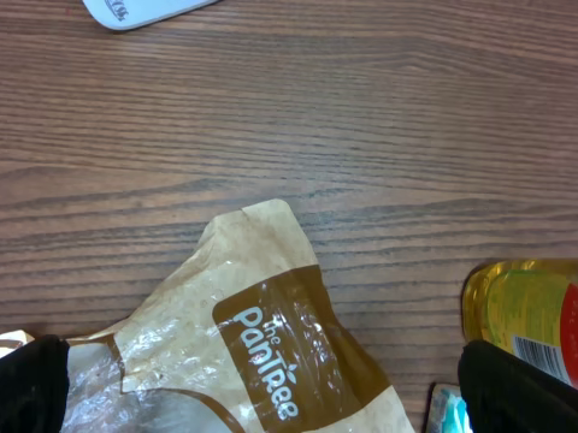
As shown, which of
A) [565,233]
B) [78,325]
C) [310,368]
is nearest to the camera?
[310,368]

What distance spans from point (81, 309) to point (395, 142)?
21.0 centimetres

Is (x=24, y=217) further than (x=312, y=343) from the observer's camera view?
Yes

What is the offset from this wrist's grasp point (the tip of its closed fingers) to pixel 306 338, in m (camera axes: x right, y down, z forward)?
(0.012, 0.021, 0.083)

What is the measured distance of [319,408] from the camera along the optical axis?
0.572 ft

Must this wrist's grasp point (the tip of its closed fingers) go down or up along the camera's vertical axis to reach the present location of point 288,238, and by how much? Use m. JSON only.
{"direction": "up", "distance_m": 0.023}

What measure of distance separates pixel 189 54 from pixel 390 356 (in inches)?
8.58

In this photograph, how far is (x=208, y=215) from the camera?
0.750 ft

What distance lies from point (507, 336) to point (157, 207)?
0.651 ft

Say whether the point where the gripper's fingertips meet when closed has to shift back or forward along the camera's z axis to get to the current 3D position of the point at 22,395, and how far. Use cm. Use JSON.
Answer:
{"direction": "back", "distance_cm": 2.2}

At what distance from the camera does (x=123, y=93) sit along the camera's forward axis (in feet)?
0.77

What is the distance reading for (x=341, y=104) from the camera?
0.24 metres

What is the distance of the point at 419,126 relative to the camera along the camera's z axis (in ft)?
0.80

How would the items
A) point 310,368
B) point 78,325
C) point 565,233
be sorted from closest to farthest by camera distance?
1. point 310,368
2. point 78,325
3. point 565,233

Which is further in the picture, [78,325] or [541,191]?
[541,191]

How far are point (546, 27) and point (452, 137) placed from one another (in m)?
0.10

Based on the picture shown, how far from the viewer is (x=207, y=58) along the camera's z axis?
0.24m

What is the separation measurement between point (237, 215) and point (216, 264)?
0.03 meters

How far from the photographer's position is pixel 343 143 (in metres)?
0.24

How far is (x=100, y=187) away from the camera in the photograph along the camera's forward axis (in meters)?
0.23

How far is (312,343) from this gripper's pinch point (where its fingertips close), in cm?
8.8

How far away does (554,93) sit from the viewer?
0.25 m

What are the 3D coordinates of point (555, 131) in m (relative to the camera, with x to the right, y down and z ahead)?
(0.167, -0.053, 0.249)

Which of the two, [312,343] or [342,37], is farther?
[342,37]

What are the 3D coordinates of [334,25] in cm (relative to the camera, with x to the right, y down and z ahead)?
(2.9, -12.1, 24.8)

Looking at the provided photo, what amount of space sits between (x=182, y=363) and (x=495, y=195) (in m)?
0.20

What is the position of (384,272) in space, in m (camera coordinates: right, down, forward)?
(0.056, 0.033, 0.232)
